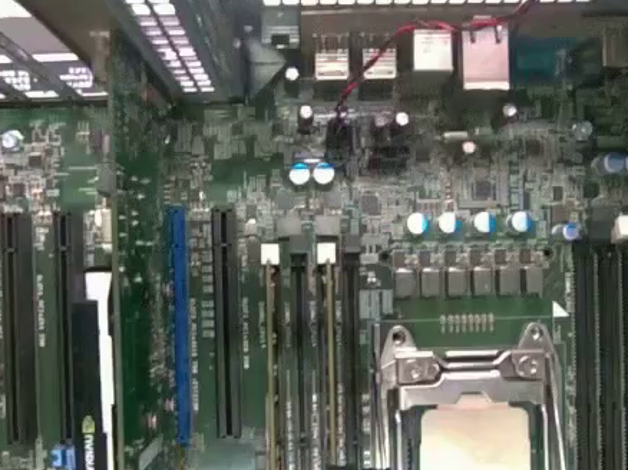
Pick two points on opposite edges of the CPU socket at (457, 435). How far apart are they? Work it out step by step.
True span ~ 7.6 cm
Edge pixels: (374, 437), (563, 433)
Span in pixels = sqrt((563 - 374)**2 + (437 - 433)**2) = 189 px
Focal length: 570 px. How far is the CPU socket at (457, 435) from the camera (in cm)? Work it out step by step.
Depth = focal length * true span / span in pixels = 570 * 7.6 / 189 = 22.9 cm
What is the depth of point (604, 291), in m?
0.228
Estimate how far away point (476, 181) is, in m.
0.228
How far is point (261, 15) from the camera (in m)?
0.193
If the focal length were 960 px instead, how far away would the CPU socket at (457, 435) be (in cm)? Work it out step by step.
Depth = focal length * true span / span in pixels = 960 * 7.6 / 189 = 38.6 cm
